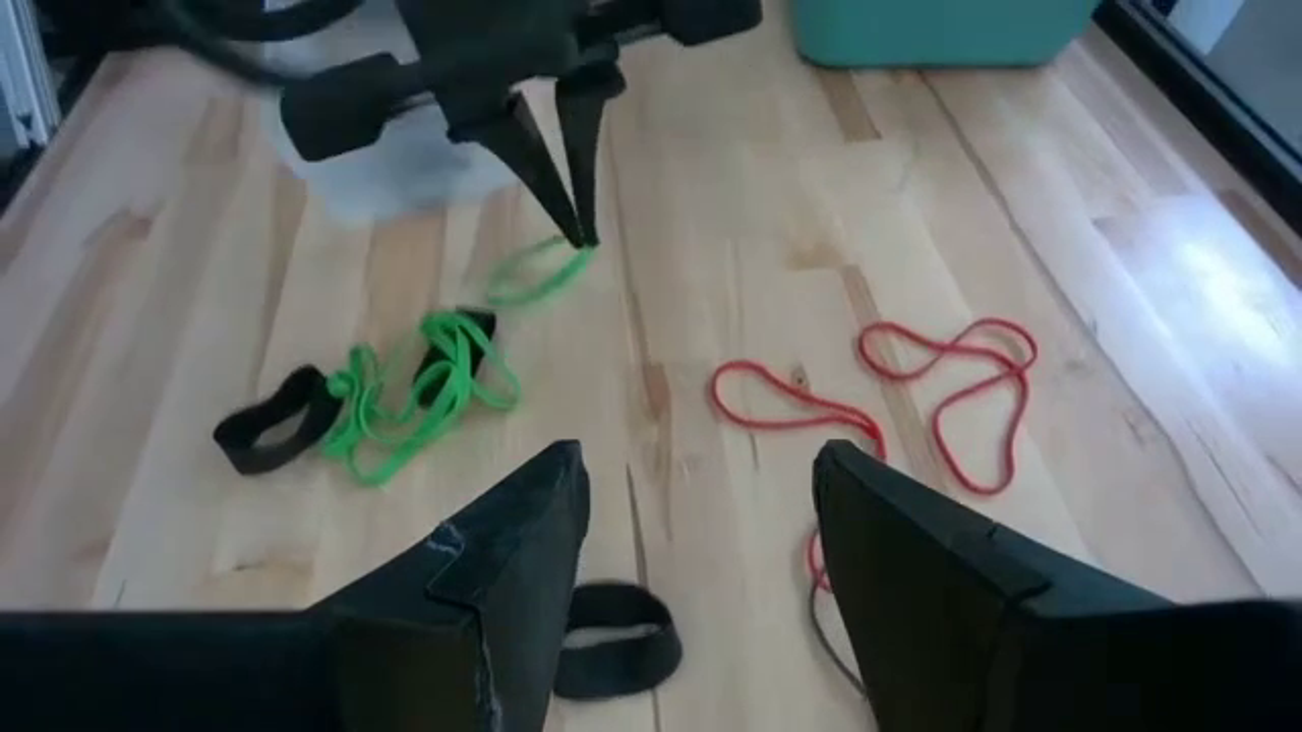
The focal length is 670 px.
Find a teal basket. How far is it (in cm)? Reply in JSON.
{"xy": [851, 31], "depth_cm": 41.3}
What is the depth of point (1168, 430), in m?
0.28
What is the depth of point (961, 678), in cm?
6.7
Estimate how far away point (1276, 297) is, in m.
0.32
